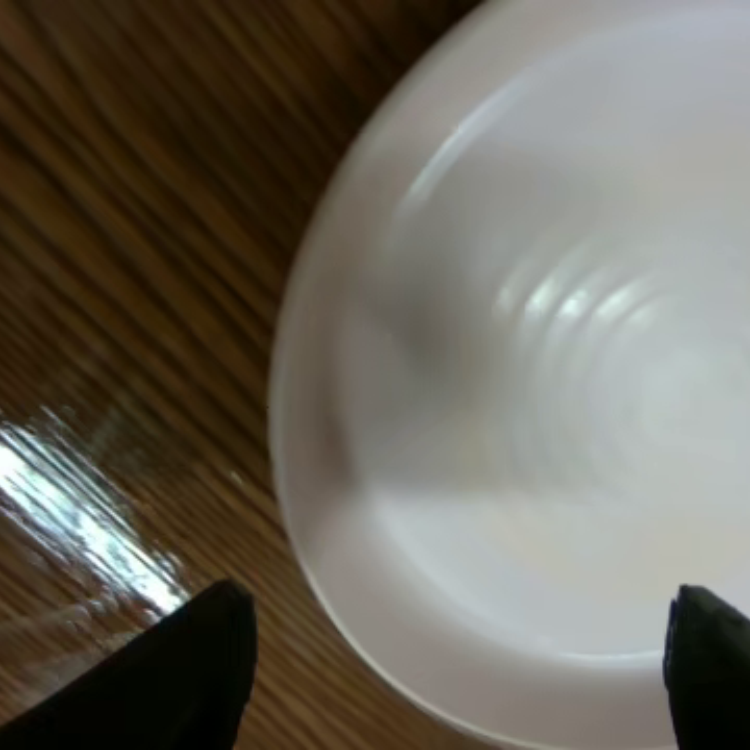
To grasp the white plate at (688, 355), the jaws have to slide right.
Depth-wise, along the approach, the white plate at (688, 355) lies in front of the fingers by 3 inches.
